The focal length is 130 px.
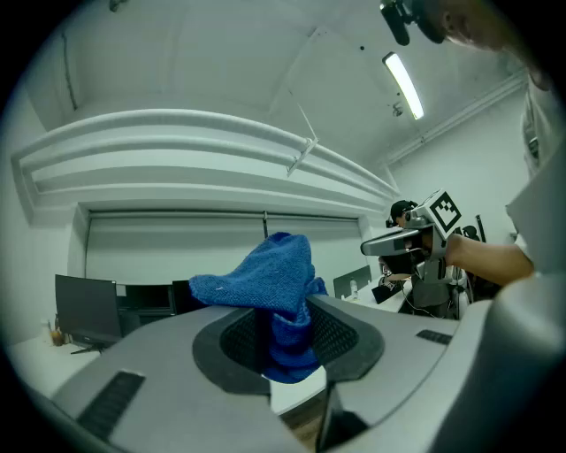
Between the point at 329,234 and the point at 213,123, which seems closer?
the point at 213,123

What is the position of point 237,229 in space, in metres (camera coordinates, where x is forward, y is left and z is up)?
(1.262, 0.465, -0.021)

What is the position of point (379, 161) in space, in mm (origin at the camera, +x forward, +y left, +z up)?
(2417, -2097, 1465)

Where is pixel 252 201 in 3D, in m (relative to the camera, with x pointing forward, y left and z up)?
(1.184, 0.297, 0.239)

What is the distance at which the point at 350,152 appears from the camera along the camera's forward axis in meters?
2.30

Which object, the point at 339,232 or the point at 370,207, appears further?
the point at 370,207

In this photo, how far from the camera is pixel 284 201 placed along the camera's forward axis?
4.437 feet

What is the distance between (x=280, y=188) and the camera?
4.549 feet

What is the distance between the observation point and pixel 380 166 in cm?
241.6

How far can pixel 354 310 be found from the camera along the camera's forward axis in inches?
2.91

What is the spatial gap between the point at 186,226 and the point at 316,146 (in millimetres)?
1296

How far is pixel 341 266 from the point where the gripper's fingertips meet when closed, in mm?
1909

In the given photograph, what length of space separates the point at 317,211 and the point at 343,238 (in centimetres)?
69.0

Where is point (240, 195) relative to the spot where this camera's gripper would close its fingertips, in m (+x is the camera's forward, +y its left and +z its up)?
(1.030, 0.409, 0.335)

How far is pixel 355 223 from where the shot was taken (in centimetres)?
226.9

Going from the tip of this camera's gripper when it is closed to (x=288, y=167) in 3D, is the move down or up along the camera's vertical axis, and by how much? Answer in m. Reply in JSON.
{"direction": "up", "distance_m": 0.589}

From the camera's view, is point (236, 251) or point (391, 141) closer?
point (236, 251)

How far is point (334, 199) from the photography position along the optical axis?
6.041ft

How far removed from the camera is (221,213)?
119.3 centimetres

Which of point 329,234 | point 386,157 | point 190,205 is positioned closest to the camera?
point 190,205

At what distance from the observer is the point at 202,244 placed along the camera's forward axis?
1066 millimetres

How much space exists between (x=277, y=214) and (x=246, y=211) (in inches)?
13.80

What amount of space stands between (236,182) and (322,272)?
1403 mm

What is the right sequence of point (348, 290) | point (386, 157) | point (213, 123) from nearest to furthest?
point (213, 123)
point (348, 290)
point (386, 157)

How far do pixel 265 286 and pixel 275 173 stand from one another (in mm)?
1306

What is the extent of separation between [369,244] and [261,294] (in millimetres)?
225

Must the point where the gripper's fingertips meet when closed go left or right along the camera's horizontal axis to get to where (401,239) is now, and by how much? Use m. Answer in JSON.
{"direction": "right", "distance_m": 0.198}
